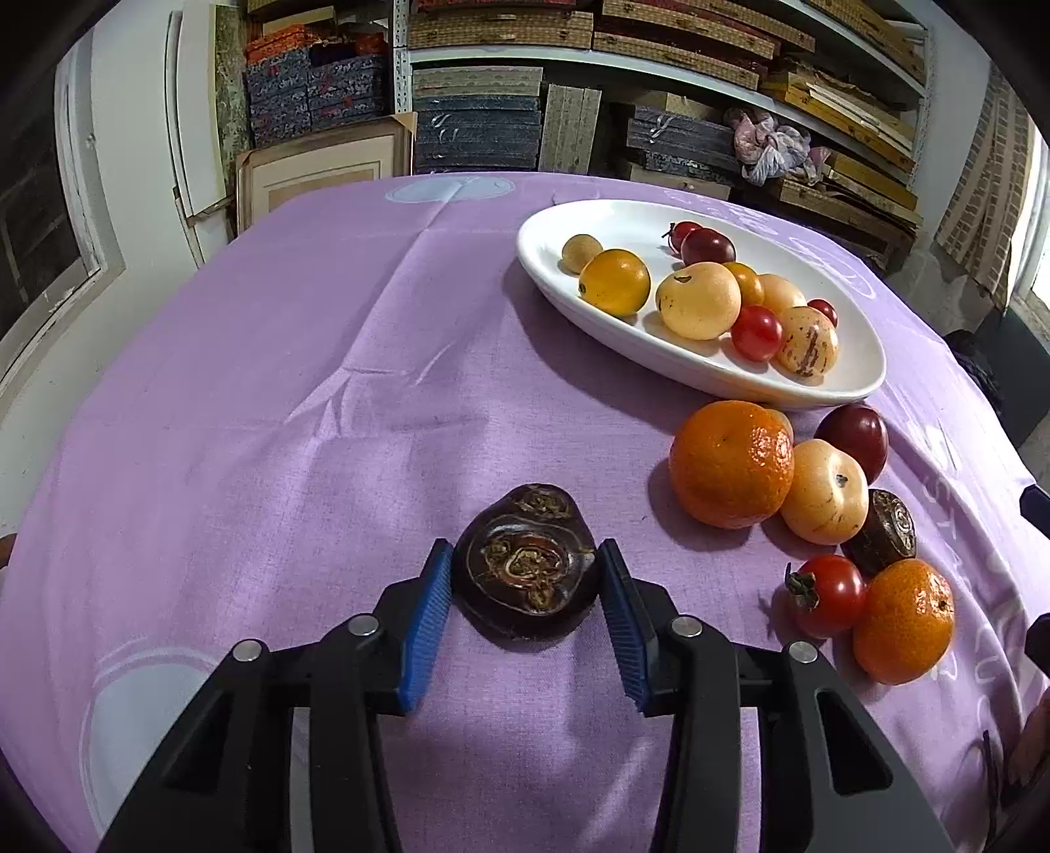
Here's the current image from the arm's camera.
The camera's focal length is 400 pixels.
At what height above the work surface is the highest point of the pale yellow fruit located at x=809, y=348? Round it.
Its top is 0.04 m up.
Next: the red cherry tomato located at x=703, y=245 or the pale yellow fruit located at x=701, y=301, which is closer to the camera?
The pale yellow fruit is closer.
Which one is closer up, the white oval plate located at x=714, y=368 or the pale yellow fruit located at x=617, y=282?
The white oval plate sits closer.
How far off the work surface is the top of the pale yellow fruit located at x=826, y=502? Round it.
It reaches 0.03 m.
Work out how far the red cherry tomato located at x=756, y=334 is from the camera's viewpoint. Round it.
Estimated at 0.18 m.
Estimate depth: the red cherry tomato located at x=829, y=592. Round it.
It's roughly 0.10 m from the lens.
